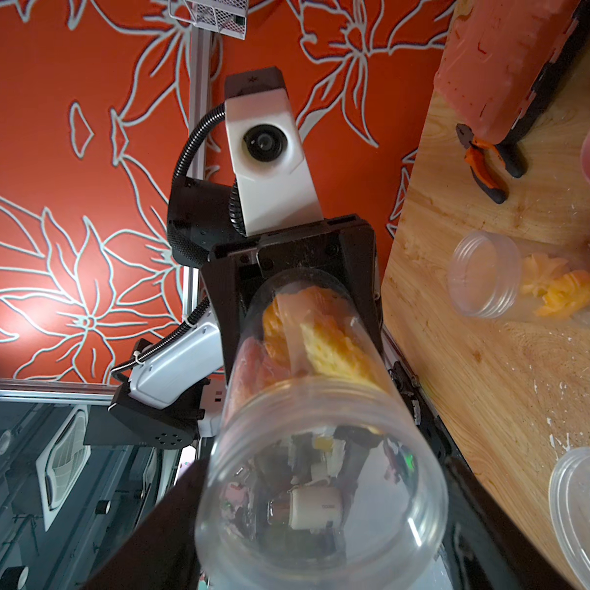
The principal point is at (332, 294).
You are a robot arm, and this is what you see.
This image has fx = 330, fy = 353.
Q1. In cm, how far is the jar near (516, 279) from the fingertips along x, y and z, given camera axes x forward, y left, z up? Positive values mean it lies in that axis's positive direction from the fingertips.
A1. (14.2, -13.5, 5.6)

